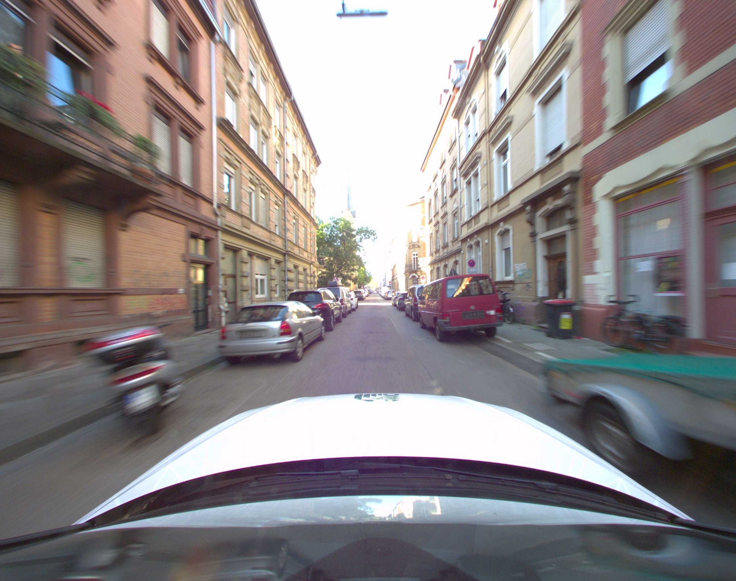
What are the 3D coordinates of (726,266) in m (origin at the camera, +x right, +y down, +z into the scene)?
(6.16, -0.38, 4.81)

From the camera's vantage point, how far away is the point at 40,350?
5013 mm

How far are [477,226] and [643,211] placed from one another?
843cm

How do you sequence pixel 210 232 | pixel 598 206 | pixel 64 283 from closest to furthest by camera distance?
1. pixel 64 283
2. pixel 598 206
3. pixel 210 232

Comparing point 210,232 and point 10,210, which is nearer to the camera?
point 10,210

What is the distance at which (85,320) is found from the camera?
5.87 metres

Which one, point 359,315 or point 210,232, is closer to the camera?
point 210,232

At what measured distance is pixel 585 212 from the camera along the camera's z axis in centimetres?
751

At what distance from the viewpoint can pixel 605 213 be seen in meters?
6.96

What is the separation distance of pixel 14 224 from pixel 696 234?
12.4 meters

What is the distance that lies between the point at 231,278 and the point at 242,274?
1.76 ft

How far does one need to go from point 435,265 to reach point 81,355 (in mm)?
24031

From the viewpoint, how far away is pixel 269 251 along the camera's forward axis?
16.4 m

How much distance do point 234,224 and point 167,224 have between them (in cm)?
398

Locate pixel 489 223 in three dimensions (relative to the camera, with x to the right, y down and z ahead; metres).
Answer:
(5.64, -3.15, 13.38)

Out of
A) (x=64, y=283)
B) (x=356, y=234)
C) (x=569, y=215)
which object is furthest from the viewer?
(x=356, y=234)

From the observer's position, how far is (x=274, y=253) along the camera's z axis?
1712 cm

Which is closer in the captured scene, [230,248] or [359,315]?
[230,248]

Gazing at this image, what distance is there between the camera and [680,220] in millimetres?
5236

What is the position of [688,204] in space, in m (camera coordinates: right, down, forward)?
(5.93, -1.57, 5.18)

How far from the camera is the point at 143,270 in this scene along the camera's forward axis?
7393 mm

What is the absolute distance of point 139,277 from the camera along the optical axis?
23.9ft

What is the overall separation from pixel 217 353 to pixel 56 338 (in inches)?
109
